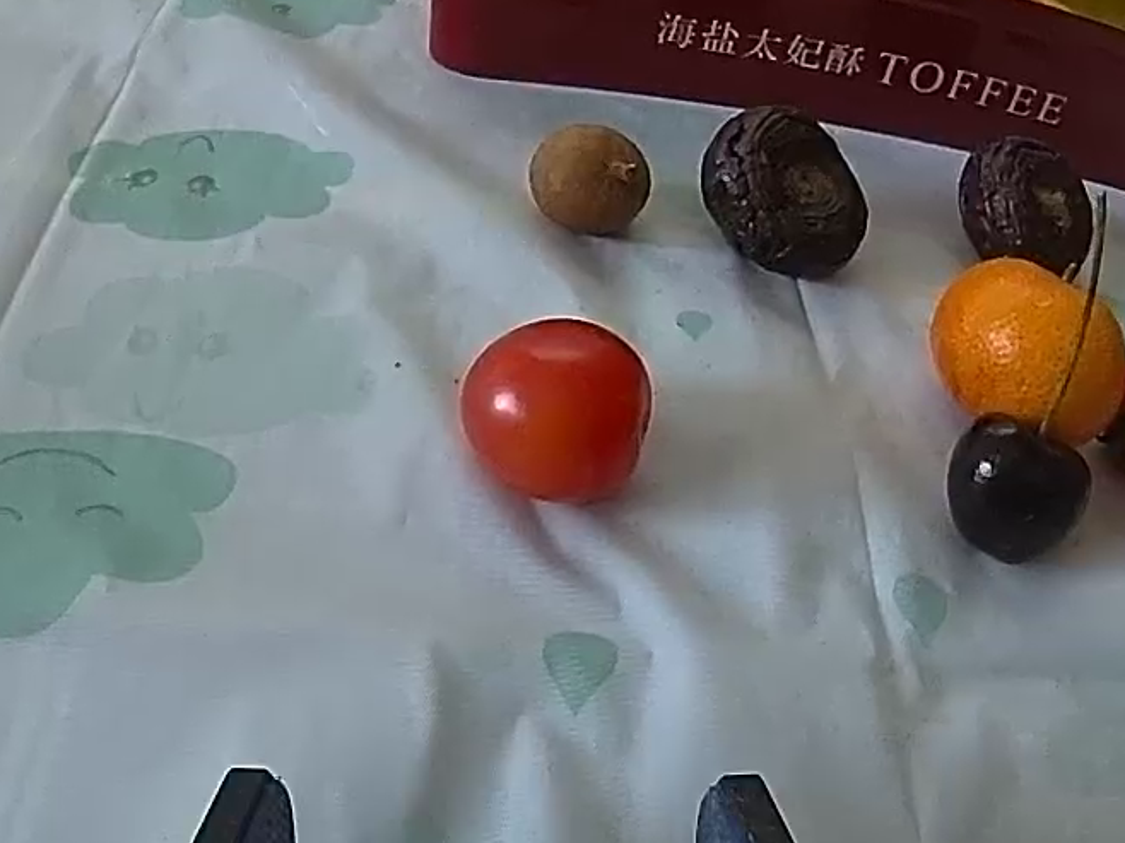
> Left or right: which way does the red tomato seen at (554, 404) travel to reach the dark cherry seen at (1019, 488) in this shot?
right
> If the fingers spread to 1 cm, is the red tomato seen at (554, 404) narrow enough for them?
No
